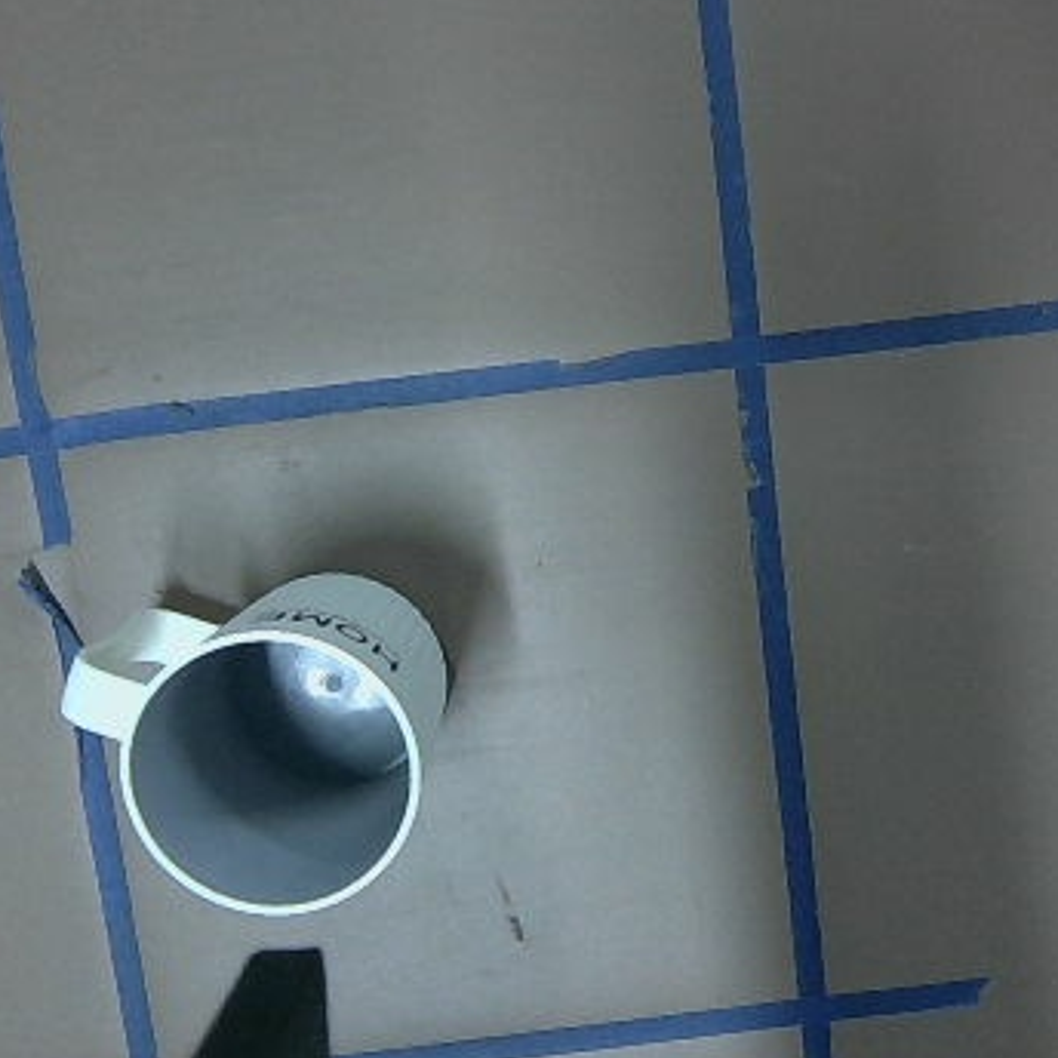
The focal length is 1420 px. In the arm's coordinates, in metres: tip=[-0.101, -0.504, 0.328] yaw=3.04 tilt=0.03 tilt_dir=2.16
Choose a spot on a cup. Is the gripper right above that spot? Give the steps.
Cup: pixel (269, 730)
Where the gripper would land: (661, 518)
Error right in the image ≈ -0.136 m
Error up in the image ≈ -0.072 m
Image right, in the arm's axes = (cos(yaw), sin(yaw)) = (cos(3.04), sin(3.04)) = (-0.995, 0.101)
Image up, in the arm's axes = (-sin(yaw), cos(yaw)) = (-0.101, -0.995)
Move = error right * image right + error up * image up = -0.136 * (-0.995, 0.101) + (-0.072) * (-0.101, -0.995) = (0.143, 0.058) m
New position = tip + move = (-0.101, -0.504) + (0.143, 0.058) = (0.042, -0.446) m
Length of the move = sqrt(0.143^2 + 0.058^2) = 0.154 m
Lined up (within 0.02 m)? 0.154 >= 0.02, so no
